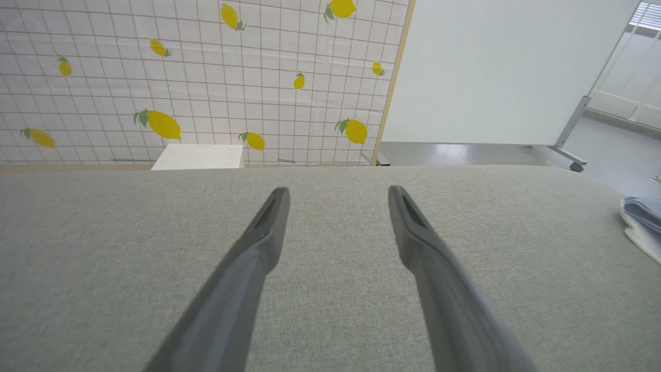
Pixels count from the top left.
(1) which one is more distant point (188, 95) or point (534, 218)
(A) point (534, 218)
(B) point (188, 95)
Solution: (B)
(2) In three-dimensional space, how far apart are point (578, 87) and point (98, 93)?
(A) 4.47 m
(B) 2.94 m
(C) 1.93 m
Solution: (C)
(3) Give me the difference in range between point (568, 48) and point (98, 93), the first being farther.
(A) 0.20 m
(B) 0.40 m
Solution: (B)
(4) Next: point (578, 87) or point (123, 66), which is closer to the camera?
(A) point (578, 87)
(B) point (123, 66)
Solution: (B)
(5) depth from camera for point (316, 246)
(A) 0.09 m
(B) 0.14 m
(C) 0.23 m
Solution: (C)
